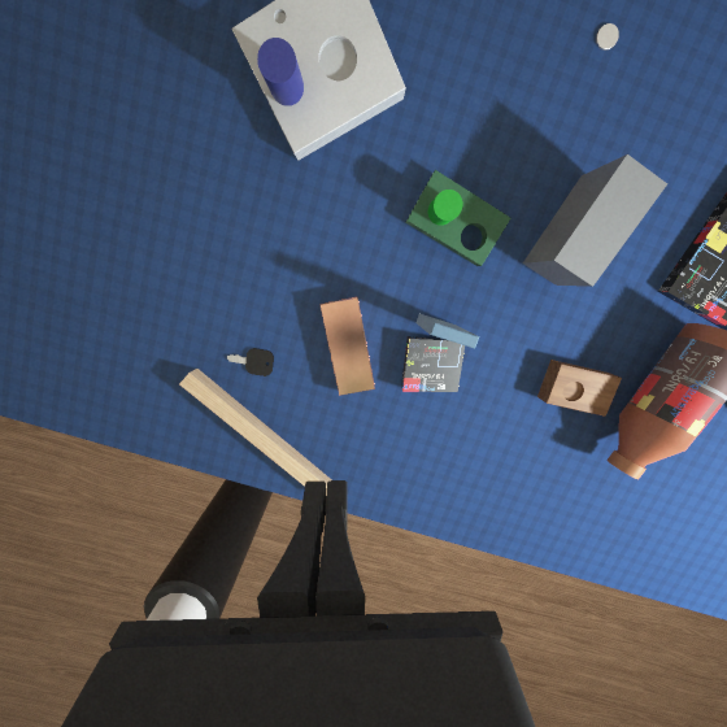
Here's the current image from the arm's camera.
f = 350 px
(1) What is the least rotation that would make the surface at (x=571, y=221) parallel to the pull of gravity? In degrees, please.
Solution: 1 degree.
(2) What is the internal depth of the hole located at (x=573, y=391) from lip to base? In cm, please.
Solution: 0.4 centimeters.
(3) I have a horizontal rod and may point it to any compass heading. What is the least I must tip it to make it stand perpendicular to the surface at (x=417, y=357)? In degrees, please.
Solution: 76 degrees.
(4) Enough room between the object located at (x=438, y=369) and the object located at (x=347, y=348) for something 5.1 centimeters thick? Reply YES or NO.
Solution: NO.
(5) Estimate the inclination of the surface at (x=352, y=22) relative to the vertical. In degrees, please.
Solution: 90 degrees.
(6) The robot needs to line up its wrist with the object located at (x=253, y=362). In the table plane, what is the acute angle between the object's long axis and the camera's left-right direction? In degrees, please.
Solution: 10 degrees.
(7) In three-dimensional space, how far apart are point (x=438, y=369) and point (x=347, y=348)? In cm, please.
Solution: 9.6 centimeters.
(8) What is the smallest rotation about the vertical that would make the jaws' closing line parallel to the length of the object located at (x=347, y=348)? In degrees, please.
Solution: 79 degrees.
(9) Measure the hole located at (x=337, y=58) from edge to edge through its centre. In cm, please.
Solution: 3.1 centimeters.
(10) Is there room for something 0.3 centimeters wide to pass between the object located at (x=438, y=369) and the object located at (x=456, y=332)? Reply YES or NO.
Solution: YES.
